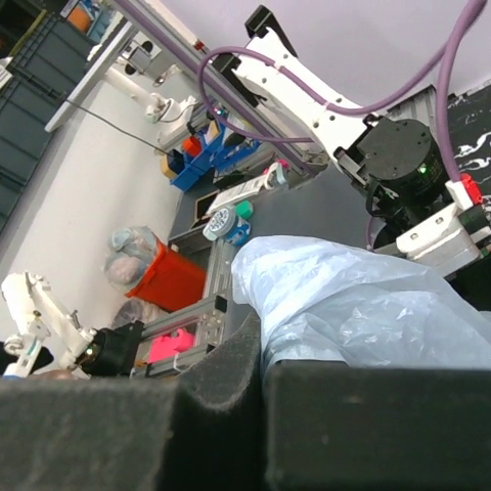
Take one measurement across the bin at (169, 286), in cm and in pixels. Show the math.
Real span ≈ 26.9 cm
Edge pixels: (158, 305), (185, 259)
Span in pixels = √((185 − 158)² + (305 − 259)²) = 53 px
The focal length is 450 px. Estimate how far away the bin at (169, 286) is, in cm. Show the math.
Depth = focal length × real span / span in pixels = 450 × 26.9 / 53 = 228.4 cm
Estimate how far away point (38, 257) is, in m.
2.17
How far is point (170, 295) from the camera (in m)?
2.24
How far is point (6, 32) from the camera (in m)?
2.87
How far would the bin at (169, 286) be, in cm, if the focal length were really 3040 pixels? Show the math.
Depth = focal length × real span / span in pixels = 3040 × 26.9 / 53 = 1542.9 cm
